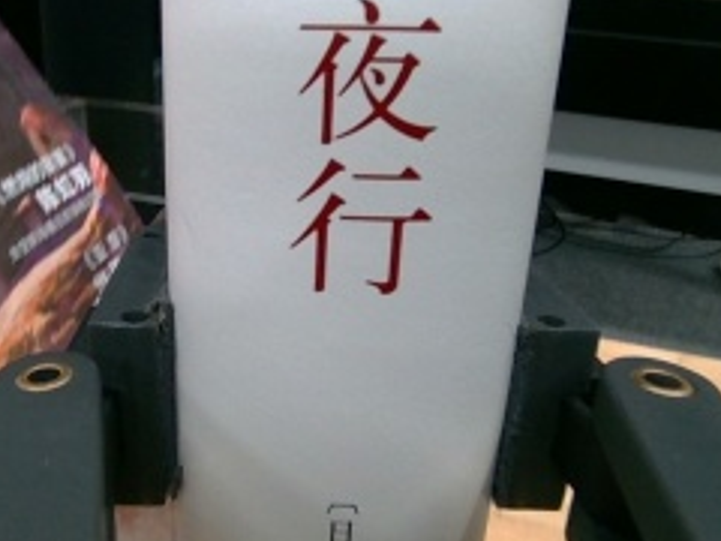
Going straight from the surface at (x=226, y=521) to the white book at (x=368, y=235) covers 4.2 centimetres.
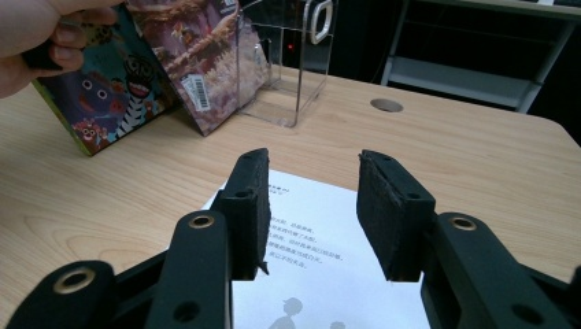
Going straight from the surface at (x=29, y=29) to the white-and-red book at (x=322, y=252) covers 24.4 centimetres.
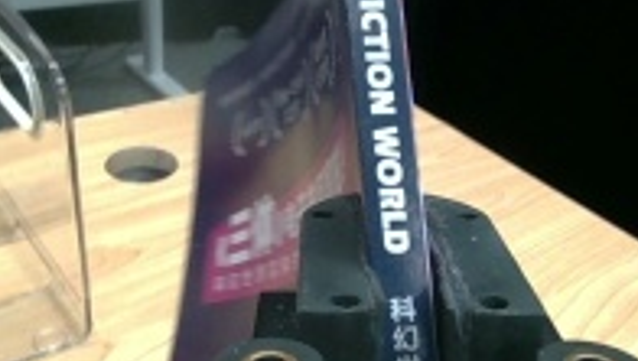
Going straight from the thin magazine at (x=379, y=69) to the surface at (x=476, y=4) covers 158.3 centimetres.
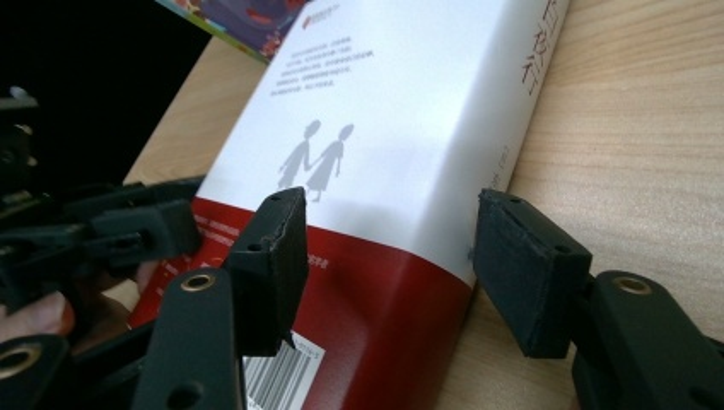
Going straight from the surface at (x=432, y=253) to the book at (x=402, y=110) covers 5.1 centimetres.
